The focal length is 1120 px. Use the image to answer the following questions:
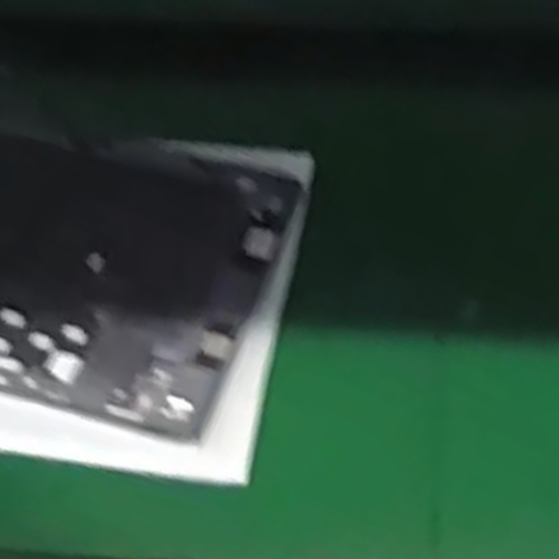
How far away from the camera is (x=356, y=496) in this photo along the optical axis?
0.512m

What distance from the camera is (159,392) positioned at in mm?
544

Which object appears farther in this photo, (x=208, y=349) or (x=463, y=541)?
(x=208, y=349)

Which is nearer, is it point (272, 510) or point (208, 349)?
point (272, 510)

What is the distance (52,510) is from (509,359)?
23.1 centimetres

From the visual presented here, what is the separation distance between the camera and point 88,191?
0.621 meters

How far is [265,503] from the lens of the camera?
1.673ft

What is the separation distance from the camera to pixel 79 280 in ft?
1.931

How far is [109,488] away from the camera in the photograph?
0.509 m

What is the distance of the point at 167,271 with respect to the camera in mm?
591

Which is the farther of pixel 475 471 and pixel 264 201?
pixel 264 201

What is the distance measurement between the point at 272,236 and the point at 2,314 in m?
0.145

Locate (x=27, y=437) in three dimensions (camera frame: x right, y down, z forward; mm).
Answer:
(-116, 73, 511)

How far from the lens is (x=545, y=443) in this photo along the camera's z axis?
1.713 feet

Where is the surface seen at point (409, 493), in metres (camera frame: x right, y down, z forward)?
(0.060, 0.099, 0.512)

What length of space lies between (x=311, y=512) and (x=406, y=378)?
0.086 metres

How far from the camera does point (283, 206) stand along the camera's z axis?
608 millimetres

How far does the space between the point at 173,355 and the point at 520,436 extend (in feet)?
0.573

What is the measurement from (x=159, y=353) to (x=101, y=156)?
13.2 centimetres

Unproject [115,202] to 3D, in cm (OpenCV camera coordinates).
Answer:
(-8.9, -4.1, 61.7)

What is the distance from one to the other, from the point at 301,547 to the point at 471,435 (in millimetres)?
99

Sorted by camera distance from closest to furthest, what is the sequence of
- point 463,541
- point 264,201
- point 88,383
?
point 463,541
point 88,383
point 264,201

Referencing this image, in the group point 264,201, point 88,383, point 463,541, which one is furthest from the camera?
point 264,201
